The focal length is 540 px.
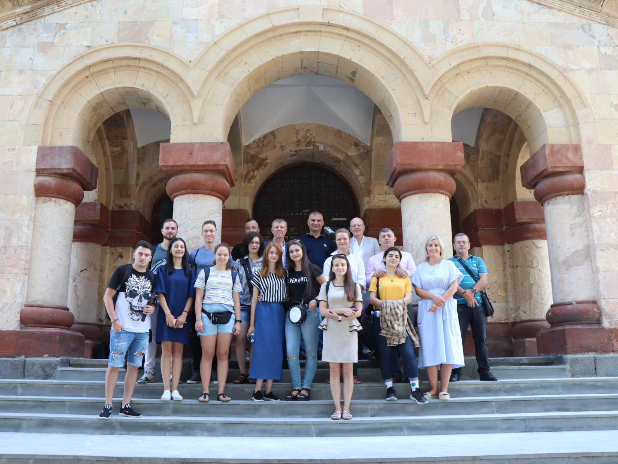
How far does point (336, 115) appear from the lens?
1056 cm

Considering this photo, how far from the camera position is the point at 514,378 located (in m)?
6.00

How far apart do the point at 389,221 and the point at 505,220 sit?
2042mm

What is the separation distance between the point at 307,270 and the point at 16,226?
3886 mm

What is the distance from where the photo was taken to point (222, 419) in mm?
4764

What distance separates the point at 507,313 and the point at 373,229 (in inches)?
108

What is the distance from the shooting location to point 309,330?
17.6ft

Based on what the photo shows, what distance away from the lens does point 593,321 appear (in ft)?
21.6

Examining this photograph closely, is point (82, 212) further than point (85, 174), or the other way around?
point (82, 212)

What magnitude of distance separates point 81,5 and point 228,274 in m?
4.74

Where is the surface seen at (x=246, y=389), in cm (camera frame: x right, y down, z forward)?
(-63, 159, 550)

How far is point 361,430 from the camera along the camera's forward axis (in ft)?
15.4

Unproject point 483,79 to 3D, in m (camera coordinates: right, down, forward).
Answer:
(2.34, -2.06, 7.37)

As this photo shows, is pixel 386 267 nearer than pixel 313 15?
Yes

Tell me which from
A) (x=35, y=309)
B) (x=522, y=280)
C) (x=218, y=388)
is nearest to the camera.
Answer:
(x=218, y=388)

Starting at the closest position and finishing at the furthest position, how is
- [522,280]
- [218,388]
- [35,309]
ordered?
[218,388] → [35,309] → [522,280]

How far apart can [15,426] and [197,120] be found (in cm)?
415

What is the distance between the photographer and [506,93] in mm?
7508

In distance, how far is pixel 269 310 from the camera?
5.47 m

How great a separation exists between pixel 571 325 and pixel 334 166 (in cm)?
597

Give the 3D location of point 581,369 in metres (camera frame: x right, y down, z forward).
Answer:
(3.11, 1.57, 6.28)

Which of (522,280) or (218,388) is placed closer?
(218,388)

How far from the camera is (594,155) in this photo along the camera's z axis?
7.10 meters
